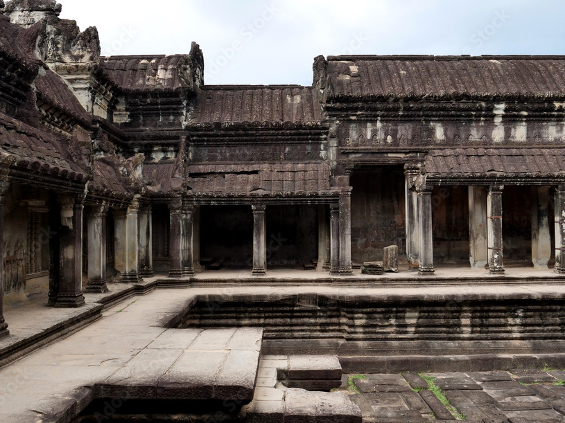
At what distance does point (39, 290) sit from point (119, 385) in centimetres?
561

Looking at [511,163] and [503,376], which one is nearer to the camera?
[503,376]

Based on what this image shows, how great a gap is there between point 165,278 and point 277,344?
12.7ft

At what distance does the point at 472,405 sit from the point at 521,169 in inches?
289

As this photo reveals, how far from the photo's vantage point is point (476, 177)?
1093 centimetres

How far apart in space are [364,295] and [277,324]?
5.67 ft

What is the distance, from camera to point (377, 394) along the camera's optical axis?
20.5 ft

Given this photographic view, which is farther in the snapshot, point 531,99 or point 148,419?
point 531,99

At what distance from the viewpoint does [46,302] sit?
23.7 feet

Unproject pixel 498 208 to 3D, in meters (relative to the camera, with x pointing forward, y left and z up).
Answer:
(10.99, -5.52, 0.07)

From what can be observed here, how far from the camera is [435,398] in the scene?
6054 mm

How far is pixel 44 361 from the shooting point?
460 cm

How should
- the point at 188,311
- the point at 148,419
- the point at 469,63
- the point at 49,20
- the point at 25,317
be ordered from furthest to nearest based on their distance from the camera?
the point at 469,63 > the point at 49,20 > the point at 188,311 > the point at 25,317 > the point at 148,419

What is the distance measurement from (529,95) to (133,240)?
10.9 metres

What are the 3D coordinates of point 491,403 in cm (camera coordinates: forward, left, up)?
(585, -283, -262)

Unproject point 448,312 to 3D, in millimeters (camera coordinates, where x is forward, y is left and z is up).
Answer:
(7970, -3079, -1874)

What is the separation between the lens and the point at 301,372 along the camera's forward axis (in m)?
4.96

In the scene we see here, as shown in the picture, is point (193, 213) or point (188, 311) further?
point (193, 213)

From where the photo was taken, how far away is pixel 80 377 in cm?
398

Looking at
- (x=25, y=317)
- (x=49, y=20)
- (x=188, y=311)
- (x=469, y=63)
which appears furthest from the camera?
(x=469, y=63)

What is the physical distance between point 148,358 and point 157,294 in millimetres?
4855

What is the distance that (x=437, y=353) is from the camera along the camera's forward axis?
7683 millimetres

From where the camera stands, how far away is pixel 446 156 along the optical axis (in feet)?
37.7
